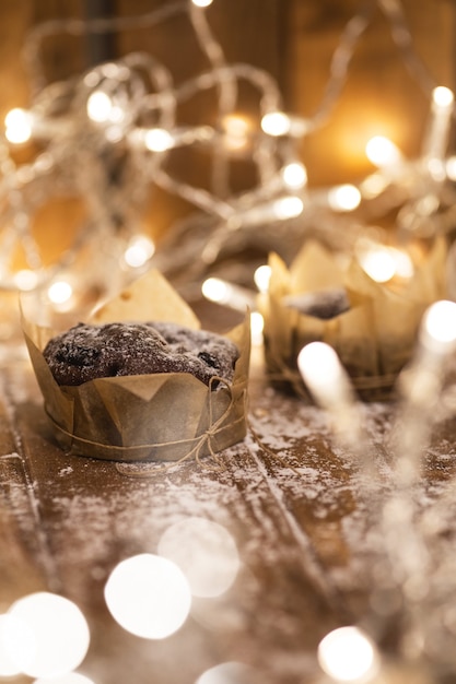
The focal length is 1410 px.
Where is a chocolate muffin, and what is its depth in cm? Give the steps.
Position in the image: (139, 353)
Edge pixels: (43, 353), (237, 353)
Apparent span = 237 - 43 = 194 px
Actual span: about 7.5 cm
Depth = focal length * actual span / apparent span = 1410 * 7.5 / 194 = 54.5 cm
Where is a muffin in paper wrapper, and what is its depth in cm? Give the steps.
Position in the image: (143, 398)
Edge pixels: (36, 374), (246, 407)
Apparent span = sqrt((246 - 36)^2 + (407 - 374)^2) = 213 px
Actual span: about 8.0 cm
Depth = focal length * actual span / apparent span = 1410 * 8.0 / 213 = 53.0 cm
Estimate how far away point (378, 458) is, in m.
0.540
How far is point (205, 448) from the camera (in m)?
0.543
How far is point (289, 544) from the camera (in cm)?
47.4
